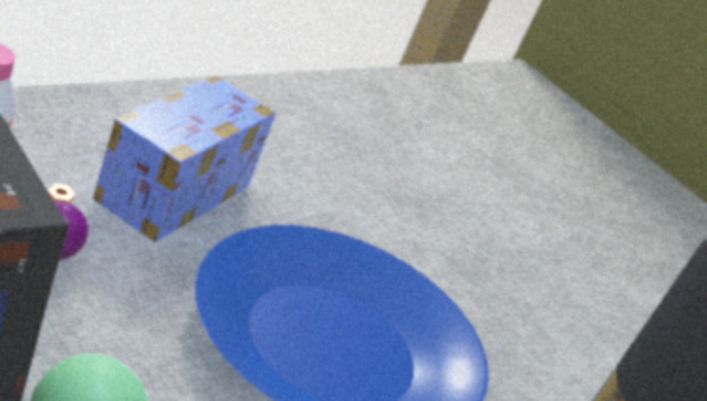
Prompt: is the camera less than 80 cm away from the surface at x=620, y=101
Reply YES or NO.
Response: NO

Prompt: Would you say the surface at x=426, y=144 or the surface at x=469, y=398 is farther from the camera?
Response: The surface at x=426, y=144

Prompt: I need the actual distance from the surface at x=426, y=144 to the plate located at x=341, y=331, not the on-screen one.
Response: Approximately 32.5 cm

Prompt: In this picture, how far from the camera is the plate located at x=341, y=331?
Response: Approximately 78.7 cm

